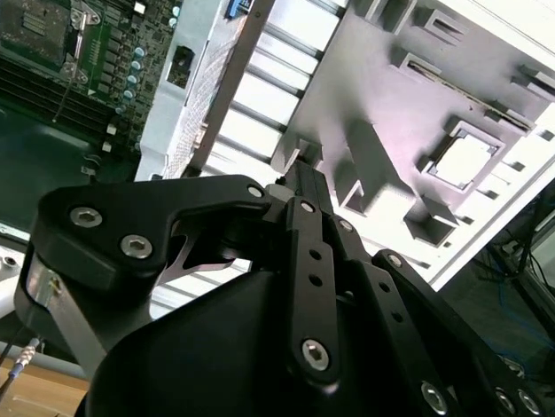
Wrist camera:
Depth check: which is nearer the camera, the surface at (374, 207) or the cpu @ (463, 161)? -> The surface at (374, 207).
